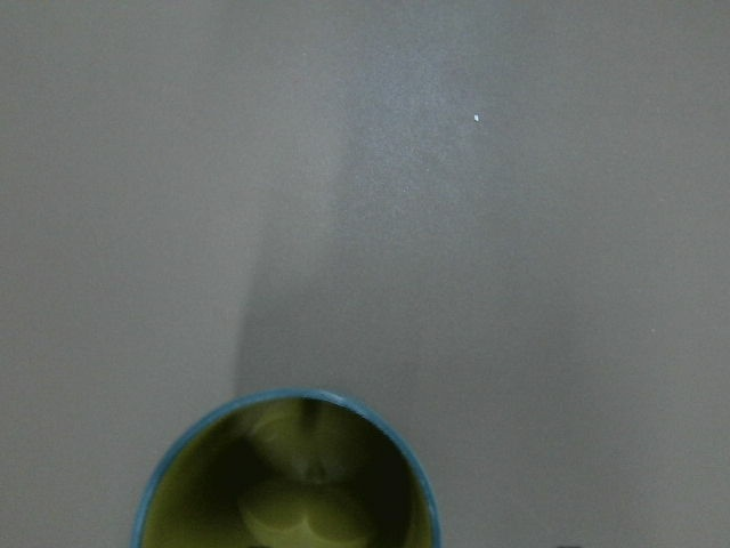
### What's the camera's distance to pixel (451, 304) in cm? A rough figure will do. Reply in plain English.
From the lens, pixel (451, 304) is about 25 cm away.

### What's the camera's distance to pixel (91, 203) in cm? A rough figure will do. Reply in plain English.
From the lens, pixel (91, 203) is about 26 cm away.

### What's the camera's distance to pixel (472, 193) in cm? A rough figure will do. Reply in plain English.
From the lens, pixel (472, 193) is about 26 cm away.

### What's the camera's distance to pixel (299, 88) in cm? A rough figure will do. Reply in plain English.
From the lens, pixel (299, 88) is about 27 cm away.

### What's the camera's distance to pixel (532, 193) in cm? A rough figure will do. Reply in plain English.
From the lens, pixel (532, 193) is about 26 cm away.

